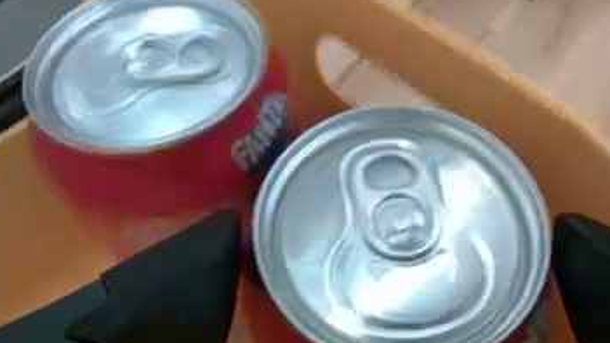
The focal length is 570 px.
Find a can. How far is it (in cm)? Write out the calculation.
Location: (398, 309)
Edge pixels: (256, 264), (545, 277)
Size in the image = sqrt((545 - 256)**2 + (277 - 264)**2) = 289 px
Real size ~ 4.9 cm
Depth = focal length * real size / size in the image = 570 * 4.9 / 289 = 9.7 cm
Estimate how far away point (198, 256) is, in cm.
8.4
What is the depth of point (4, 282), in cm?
20.7
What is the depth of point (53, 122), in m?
0.125
